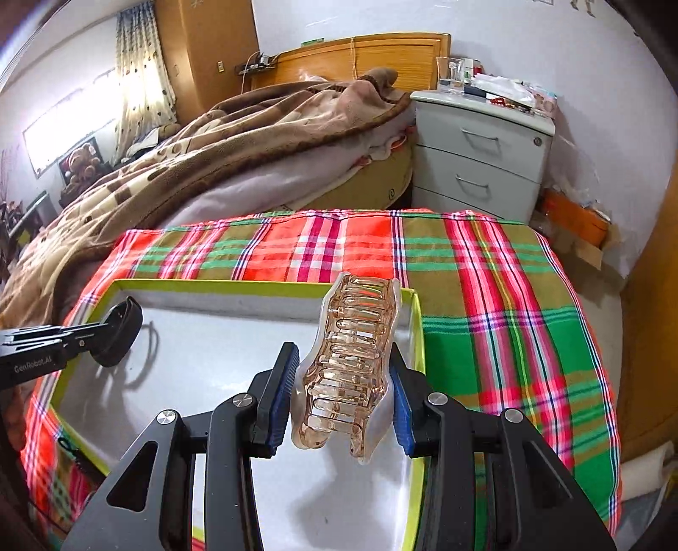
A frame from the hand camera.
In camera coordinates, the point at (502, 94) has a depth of 49.1 cm.
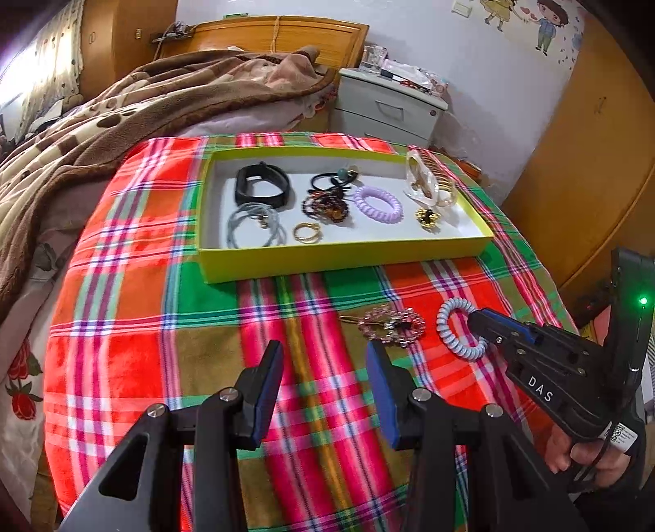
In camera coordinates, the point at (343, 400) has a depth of 13.6 cm.
